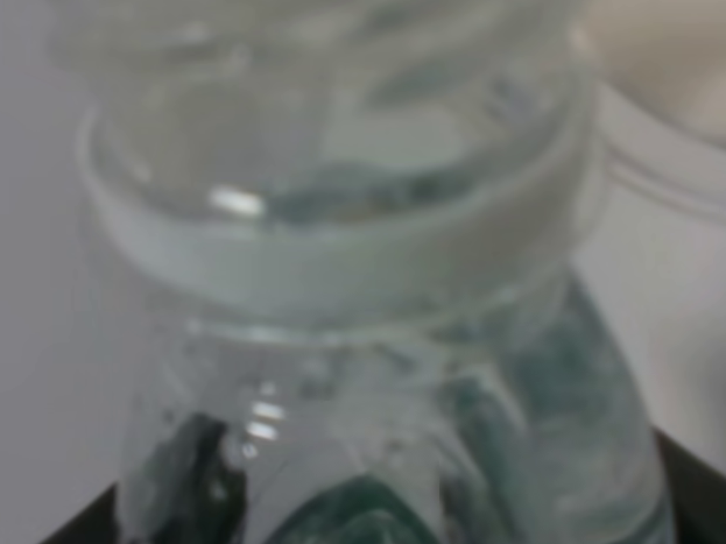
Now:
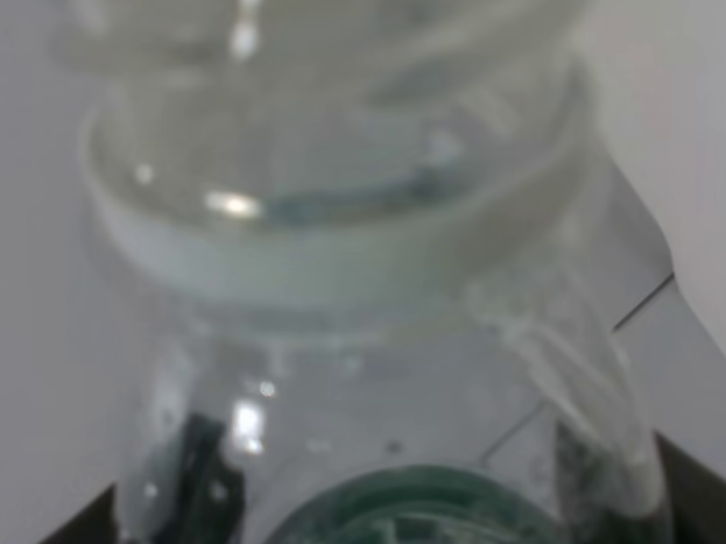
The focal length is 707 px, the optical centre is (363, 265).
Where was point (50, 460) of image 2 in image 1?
out of view
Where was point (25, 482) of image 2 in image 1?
out of view
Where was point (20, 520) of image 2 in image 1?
out of view
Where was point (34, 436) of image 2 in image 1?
out of view
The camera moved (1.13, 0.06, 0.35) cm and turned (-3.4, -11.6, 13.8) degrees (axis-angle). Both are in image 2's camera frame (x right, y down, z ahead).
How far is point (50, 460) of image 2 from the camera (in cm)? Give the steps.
Same point in image 1: out of view, so can't triangulate
Estimated depth ≈ 28.3 cm
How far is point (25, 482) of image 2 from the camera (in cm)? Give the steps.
Same point in image 1: out of view, so can't triangulate
Estimated depth ≈ 28.2 cm
